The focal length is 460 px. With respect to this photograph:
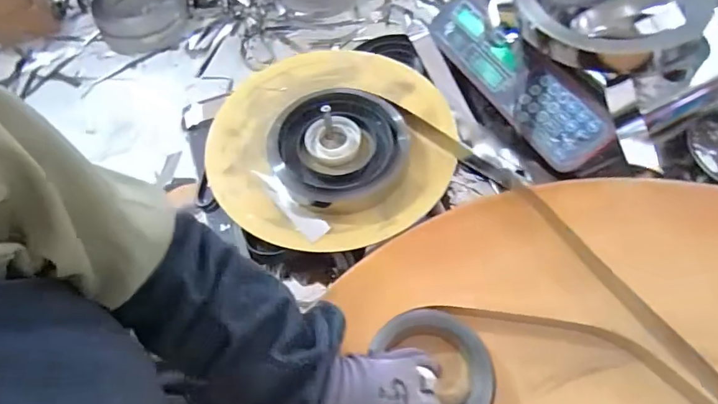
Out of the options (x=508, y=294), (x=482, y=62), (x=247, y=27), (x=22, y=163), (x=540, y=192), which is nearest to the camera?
(x=22, y=163)

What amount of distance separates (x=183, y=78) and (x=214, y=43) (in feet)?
0.643

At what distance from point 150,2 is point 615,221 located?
1893 mm

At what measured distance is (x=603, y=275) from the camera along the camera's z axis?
0.498m

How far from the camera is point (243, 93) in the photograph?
68.6cm

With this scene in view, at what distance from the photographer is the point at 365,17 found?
1857 mm

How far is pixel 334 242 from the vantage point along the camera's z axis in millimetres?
539

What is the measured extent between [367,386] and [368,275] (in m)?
0.163

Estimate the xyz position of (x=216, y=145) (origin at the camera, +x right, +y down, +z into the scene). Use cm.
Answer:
(-19.6, -7.8, 61.6)

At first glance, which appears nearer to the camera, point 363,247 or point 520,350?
point 520,350

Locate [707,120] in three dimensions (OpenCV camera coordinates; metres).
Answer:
(0.478, -0.112, 0.648)

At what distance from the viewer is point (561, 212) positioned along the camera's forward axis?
0.559 m

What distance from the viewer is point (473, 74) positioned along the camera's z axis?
27.30 inches

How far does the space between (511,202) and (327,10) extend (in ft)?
5.055

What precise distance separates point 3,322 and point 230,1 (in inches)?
74.62

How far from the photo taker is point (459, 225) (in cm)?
54.1

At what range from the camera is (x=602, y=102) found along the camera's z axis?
59.7 cm

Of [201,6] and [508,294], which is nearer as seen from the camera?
[508,294]

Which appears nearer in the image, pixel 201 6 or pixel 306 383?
pixel 306 383

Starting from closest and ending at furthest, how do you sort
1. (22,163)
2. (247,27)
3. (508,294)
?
1. (22,163)
2. (508,294)
3. (247,27)

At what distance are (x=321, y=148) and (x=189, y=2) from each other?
5.057ft

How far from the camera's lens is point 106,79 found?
5.833ft

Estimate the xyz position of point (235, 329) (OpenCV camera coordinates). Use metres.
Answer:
(-0.091, 0.093, 0.335)
